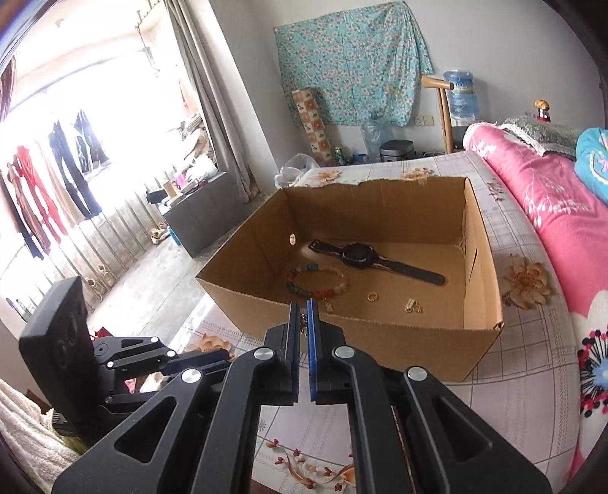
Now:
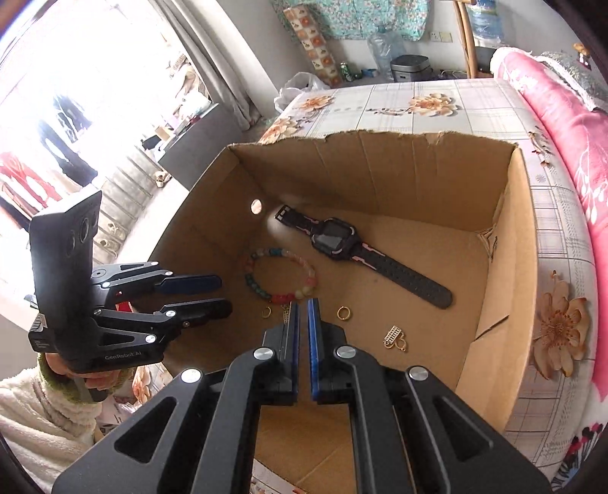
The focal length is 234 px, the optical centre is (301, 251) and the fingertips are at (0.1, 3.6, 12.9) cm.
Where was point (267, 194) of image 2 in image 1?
[301, 231]
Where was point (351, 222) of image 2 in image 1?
[369, 244]
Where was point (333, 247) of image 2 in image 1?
[358, 257]
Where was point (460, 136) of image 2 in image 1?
[435, 178]
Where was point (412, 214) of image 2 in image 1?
[410, 237]
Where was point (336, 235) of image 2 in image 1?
[360, 251]
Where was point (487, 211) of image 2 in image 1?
[457, 226]
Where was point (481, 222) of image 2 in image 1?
[455, 235]
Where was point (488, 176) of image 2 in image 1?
[454, 200]
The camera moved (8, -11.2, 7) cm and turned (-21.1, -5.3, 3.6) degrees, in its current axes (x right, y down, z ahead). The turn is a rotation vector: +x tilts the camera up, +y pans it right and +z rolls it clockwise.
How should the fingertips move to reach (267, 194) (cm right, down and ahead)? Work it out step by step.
Same point in image 1: (301, 231)
Lens distortion: small
Without the rotation = (301, 231) rotated by (21.1, 5.3, -3.6) degrees = (320, 136)
Shift in y = 136 - 194 = -58 px
Pixels from centre = 136 - 251 = -115 px
Depth = (focal length * move down - pixels from centre * move ahead) / shift = (234 * (-11.2) - (-115) * 7) / (-58) = (-2620.8 - (-805)) / (-58) = -1815.8 / (-58) = 31.3 cm
Right of the camera ~ -4.7 cm
Down from the camera ~ -7.8 cm
From the fingertips = (right, down, depth) - fingertips = (-4.7, -7.8, 31.3) - (0.1, 3.6, 12.9) = (-4.8, -11.4, 18.4) cm
Between the fingers? no
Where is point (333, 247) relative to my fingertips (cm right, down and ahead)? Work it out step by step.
Same point in image 1: (358, 257)
Lens distortion: small
Without the rotation = (358, 257) rotated by (21.1, 5.3, -3.6) degrees = (384, 162)
Shift in y = 162 - 247 = -85 px
Pixels from centre = 162 - 251 = -89 px
Depth = (focal length * move down - pixels from centre * move ahead) / shift = (234 * (-11.2) - (-89) * 7) / (-85) = (-2620.8 - (-623)) / (-85) = -1997.8 / (-85) = 23.5 cm
Right of the camera = (x - centre x) * depth / focal length = (333 - 301) * 23.5 / 234 = 3.2 cm
Down from the camera = (y - centre y) * depth / focal length = (247 - 251) * 23.5 / 234 = -0.4 cm
From the fingertips = (right, down, depth) - fingertips = (3.2, -0.4, 23.5) - (0.1, 3.6, 12.9) = (3.1, -4.0, 10.6) cm
Between the fingers? no
